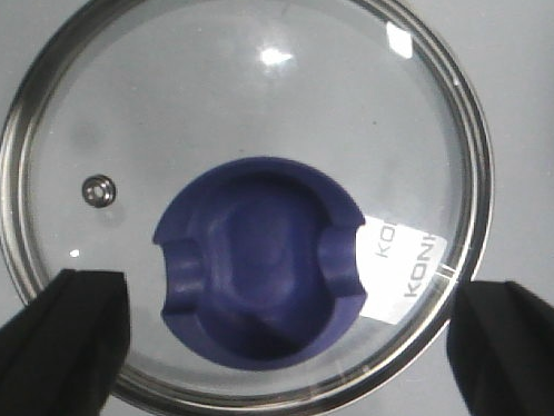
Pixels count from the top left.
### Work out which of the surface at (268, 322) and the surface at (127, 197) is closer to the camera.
The surface at (268, 322)

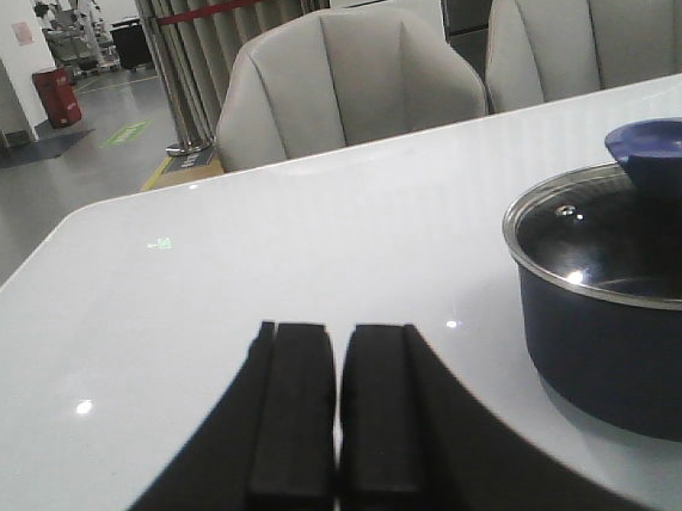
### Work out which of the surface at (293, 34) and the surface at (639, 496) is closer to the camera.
The surface at (639, 496)

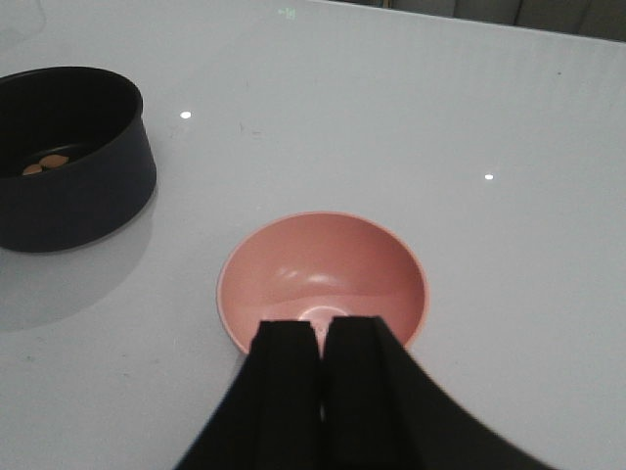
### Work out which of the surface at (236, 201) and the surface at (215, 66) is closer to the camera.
The surface at (236, 201)

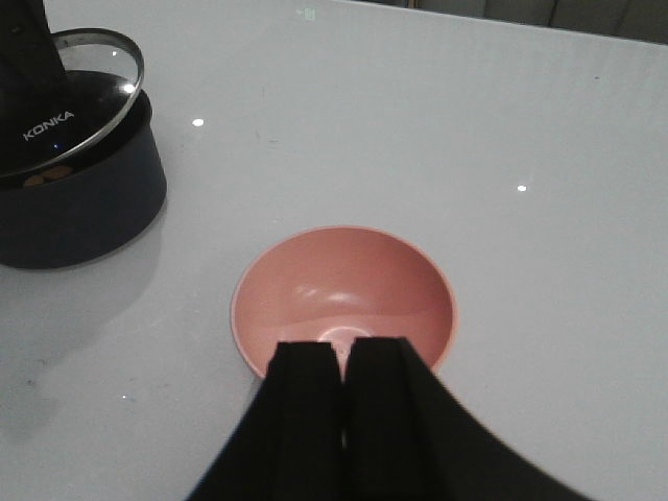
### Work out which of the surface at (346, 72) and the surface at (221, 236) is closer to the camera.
The surface at (221, 236)

